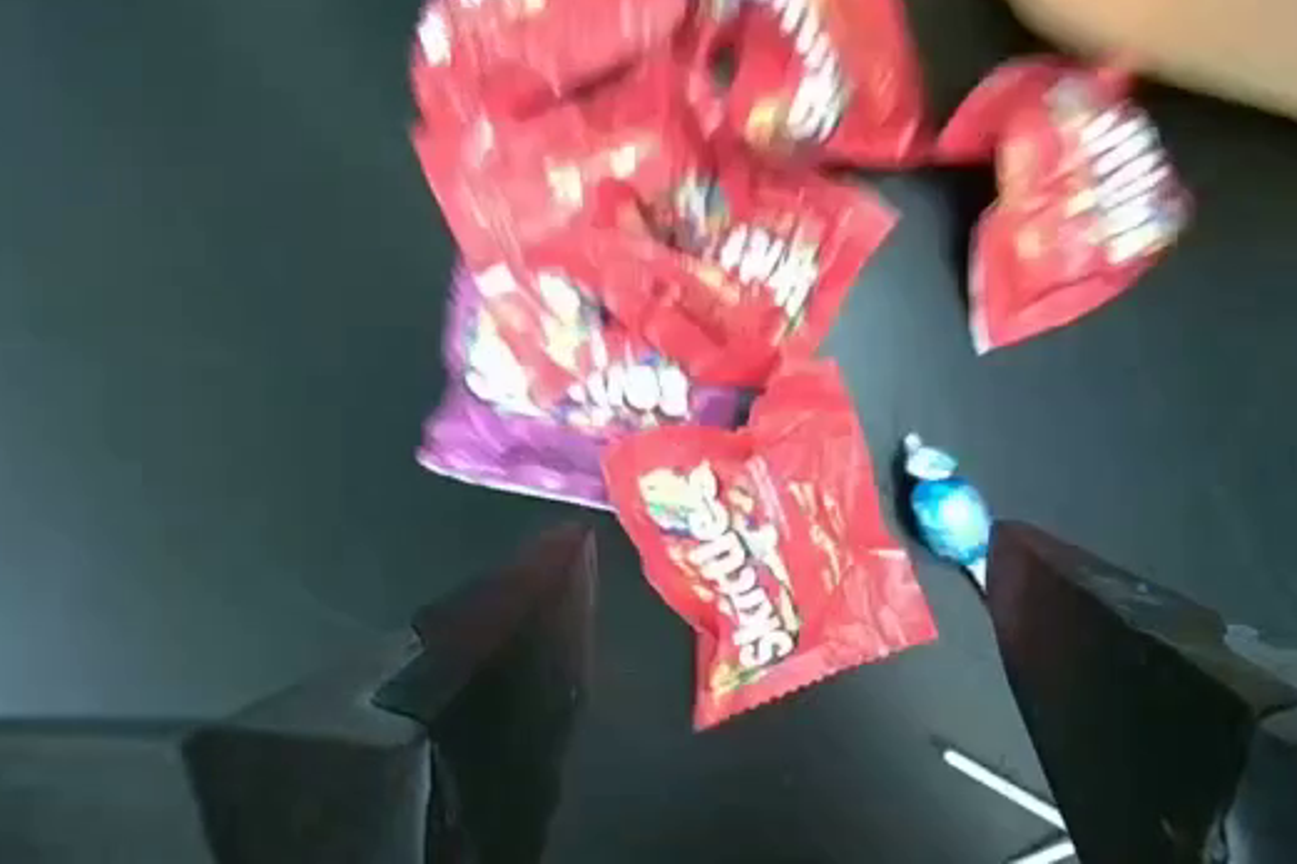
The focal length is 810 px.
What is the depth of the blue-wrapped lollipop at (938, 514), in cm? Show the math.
Real span ≈ 1.8 cm
Opposite edges: (920, 527), (973, 490)
Span in pixels = √((973 − 920)² + (527 − 490)²) = 65 px
Depth = focal length × real span / span in pixels = 810 × 1.8 / 65 = 22.4 cm
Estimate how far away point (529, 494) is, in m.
0.218
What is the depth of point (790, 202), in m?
0.208
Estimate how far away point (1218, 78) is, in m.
0.225
